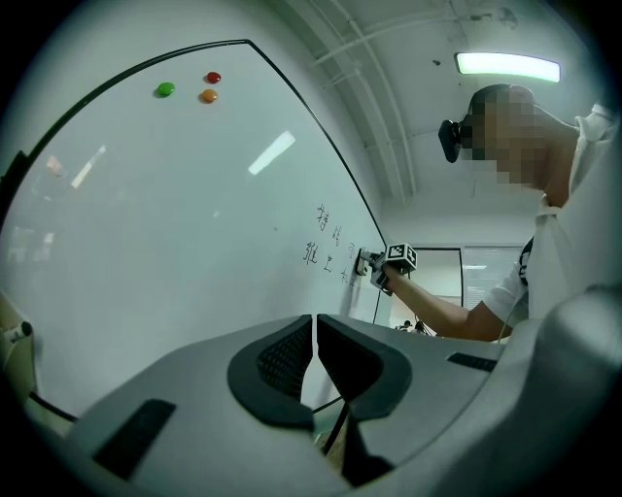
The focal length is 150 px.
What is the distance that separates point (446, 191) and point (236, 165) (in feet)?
10.471

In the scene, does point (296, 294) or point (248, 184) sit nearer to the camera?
point (248, 184)

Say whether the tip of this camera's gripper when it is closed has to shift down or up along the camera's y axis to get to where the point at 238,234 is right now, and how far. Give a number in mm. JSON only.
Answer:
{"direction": "up", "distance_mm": 73}

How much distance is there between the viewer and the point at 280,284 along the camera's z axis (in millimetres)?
287

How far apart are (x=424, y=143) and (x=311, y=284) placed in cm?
255.4

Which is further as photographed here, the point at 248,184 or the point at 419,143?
the point at 419,143

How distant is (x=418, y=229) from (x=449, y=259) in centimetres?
96.3

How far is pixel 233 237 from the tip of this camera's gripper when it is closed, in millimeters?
189

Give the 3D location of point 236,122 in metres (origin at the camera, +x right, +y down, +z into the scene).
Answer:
(-0.146, -0.233, 0.209)

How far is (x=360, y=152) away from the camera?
5.786 feet

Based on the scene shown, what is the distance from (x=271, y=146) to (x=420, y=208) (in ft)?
9.051

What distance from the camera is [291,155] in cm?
31.6

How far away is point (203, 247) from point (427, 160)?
2838 mm

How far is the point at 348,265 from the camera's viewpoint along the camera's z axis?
51.4 centimetres

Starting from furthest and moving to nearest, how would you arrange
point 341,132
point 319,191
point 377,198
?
point 377,198 → point 341,132 → point 319,191

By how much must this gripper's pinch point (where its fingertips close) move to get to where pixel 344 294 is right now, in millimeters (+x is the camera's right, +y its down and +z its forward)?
(97, 115, 377)

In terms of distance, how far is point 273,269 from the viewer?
0.277m

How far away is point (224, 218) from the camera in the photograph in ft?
0.682

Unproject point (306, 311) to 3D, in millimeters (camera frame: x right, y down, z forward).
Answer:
(-18, 160, 342)

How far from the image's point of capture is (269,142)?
0.270 meters

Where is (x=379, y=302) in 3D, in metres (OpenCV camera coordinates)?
(0.415, 0.359, 0.854)

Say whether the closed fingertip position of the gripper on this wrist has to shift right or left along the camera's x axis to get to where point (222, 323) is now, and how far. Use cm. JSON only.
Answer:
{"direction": "left", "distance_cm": 15.3}

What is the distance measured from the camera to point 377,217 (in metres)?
2.303

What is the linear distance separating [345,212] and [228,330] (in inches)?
18.61

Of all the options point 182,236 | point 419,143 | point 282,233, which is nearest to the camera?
point 182,236

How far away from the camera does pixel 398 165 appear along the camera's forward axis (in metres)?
2.023

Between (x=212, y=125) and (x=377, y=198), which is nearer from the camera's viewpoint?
(x=212, y=125)
